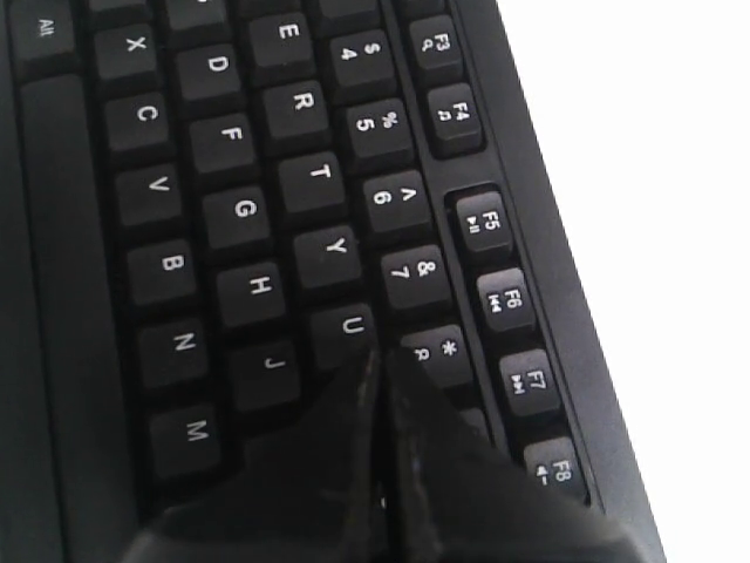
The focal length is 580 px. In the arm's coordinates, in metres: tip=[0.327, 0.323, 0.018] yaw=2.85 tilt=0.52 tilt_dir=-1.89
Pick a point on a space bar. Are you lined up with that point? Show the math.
Space bar: at (84, 381)
Spot straight below the gripper: (379, 415)
Error right in the image ≈ -0.066 m
Error up in the image ≈ 0.006 m
Image right, in the arm's axes = (cos(yaw), sin(yaw)) = (cos(2.85), sin(2.85)) = (-0.958, 0.287)
Image up, in the arm's axes = (-sin(yaw), cos(yaw)) = (-0.287, -0.958)
Move = error right · image right + error up · image up = -0.066 · (-0.958, 0.287) + 0.006 · (-0.287, -0.958) = (0.062, -0.025) m
New position = tip + move = (0.327, 0.323) + (0.062, -0.025) = (0.389, 0.298) m
Length of the move = √(0.062² + (-0.025)²) = 0.067 m
Lined up (within 0.02 m)? 0.067 ≥ 0.02, so no
